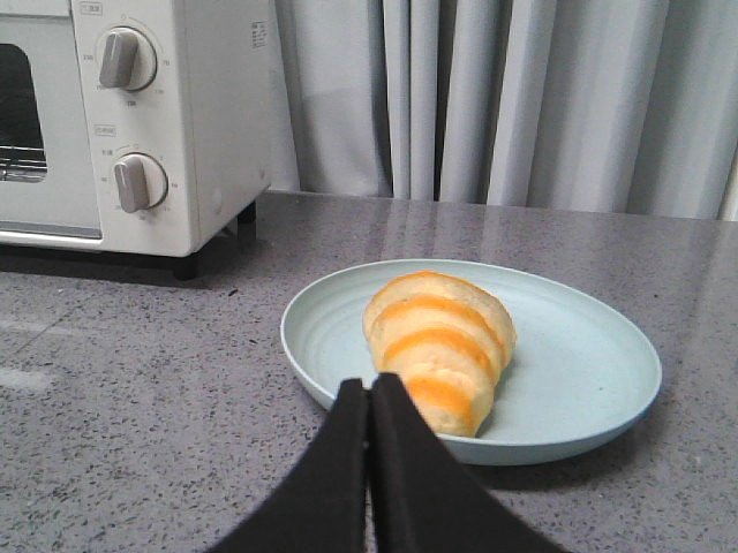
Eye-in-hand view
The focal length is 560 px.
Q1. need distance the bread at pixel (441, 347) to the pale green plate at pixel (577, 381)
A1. 9.2 cm

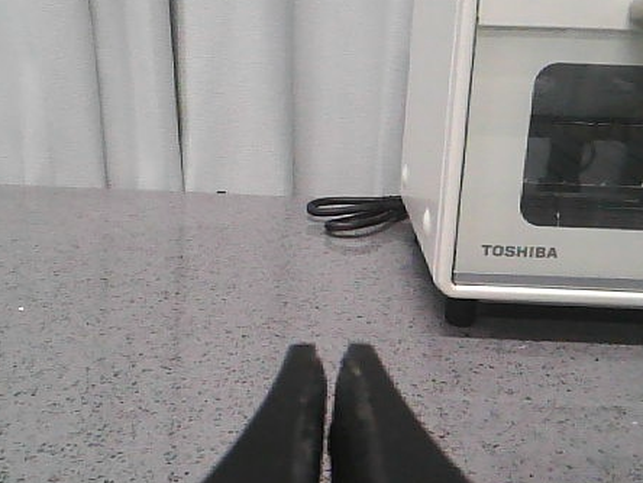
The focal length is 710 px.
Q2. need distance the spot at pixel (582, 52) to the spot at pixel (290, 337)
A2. 21.8 cm

